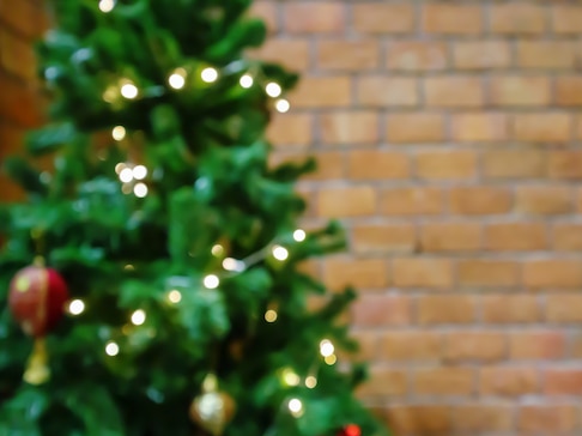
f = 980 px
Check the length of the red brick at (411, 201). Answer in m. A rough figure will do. 0.2 m.
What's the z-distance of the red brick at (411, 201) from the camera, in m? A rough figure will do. 3.3 m.
